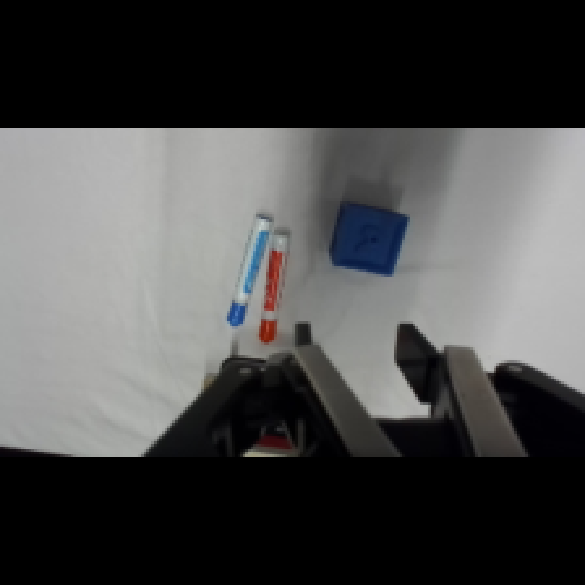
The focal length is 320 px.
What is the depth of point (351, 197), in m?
0.308
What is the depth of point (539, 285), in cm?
32.7
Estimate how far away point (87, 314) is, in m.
0.363
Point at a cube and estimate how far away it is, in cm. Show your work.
Pixel: (369, 236)
Edge pixels: (361, 271), (375, 207)
Apparent size = sqrt((375 - 361)**2 + (271 - 207)**2) = 66 px
Physical size ~ 5.4 cm
Depth = focal length * physical size / apparent size = 320 * 5.4 / 66 = 26.2 cm
